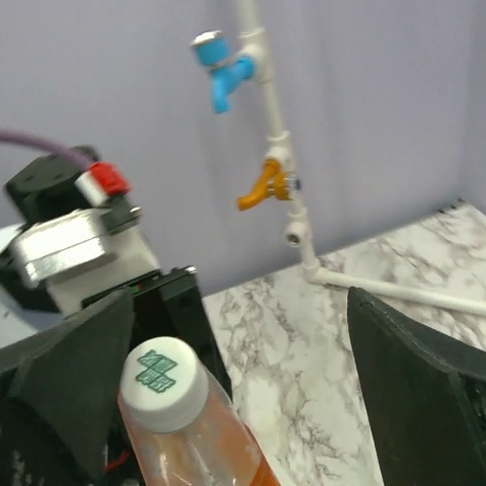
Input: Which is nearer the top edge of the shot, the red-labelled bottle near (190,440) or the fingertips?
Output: The fingertips
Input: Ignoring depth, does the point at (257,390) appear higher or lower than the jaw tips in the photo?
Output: Lower
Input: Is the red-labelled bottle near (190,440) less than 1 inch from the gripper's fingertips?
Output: No
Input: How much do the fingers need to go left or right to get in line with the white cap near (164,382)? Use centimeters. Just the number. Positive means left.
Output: 2.8
